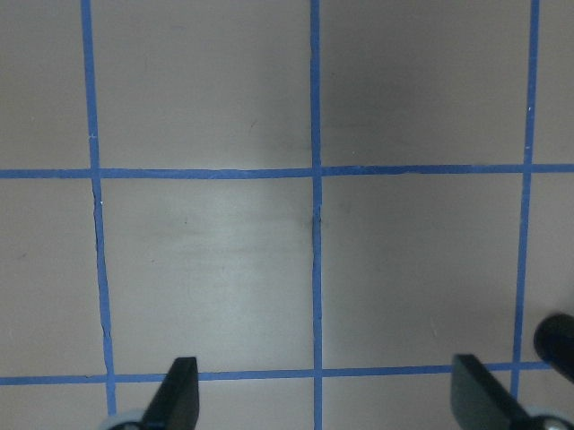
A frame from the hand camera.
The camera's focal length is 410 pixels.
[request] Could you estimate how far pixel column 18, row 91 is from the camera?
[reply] Estimated at 43.9 cm.
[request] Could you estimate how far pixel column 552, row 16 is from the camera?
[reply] Estimated at 45.3 cm.
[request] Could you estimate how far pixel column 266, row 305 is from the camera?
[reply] Estimated at 47.9 cm.
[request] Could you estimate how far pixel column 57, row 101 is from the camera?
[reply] Estimated at 44.2 cm.
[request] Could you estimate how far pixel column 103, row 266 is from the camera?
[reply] Estimated at 46.6 cm.
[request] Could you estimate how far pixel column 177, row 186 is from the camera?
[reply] Estimated at 45.9 cm.
